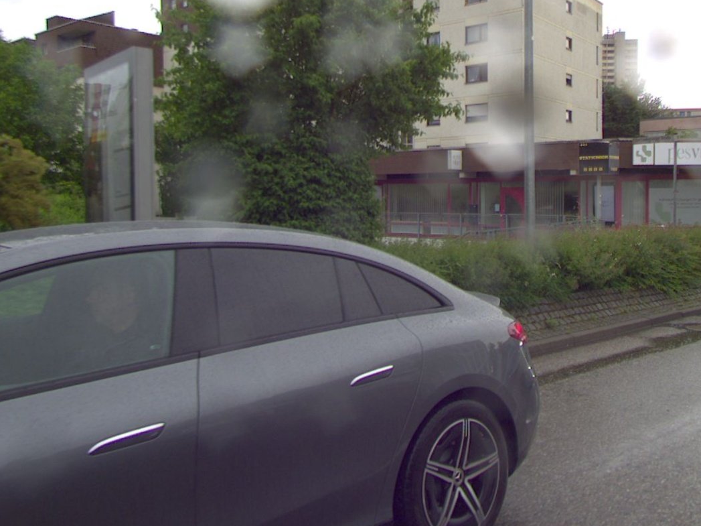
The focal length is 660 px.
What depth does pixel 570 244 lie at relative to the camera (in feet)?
31.3

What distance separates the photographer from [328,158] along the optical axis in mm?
8232

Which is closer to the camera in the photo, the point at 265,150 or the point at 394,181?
the point at 265,150

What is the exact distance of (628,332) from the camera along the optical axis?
8.81m

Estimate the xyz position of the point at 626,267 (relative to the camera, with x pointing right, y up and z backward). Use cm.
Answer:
(426, -6, -1012)

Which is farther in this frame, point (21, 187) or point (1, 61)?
point (1, 61)

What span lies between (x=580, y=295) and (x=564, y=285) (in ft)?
0.91

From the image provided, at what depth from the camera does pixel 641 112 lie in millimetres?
71882

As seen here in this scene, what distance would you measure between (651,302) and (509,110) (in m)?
36.7

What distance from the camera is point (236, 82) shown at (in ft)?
26.8

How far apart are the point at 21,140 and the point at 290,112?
3.01 meters

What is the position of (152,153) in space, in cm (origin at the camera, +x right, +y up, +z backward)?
(-176, 94, -594)

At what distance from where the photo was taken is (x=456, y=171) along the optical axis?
99.7 ft

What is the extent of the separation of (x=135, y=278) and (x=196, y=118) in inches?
232

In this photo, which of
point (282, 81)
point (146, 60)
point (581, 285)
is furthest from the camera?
point (581, 285)

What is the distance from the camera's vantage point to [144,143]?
5.91 m

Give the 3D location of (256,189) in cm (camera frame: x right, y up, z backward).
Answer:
(-115, 87, -816)

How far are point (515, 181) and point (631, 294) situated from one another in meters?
24.8

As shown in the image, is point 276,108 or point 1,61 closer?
point 276,108

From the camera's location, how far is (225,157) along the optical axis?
8.74 meters

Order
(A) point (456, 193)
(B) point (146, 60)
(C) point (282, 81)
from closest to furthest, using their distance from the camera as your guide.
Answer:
1. (B) point (146, 60)
2. (C) point (282, 81)
3. (A) point (456, 193)

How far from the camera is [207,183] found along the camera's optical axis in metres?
8.85

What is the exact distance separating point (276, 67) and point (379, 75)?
1363 millimetres
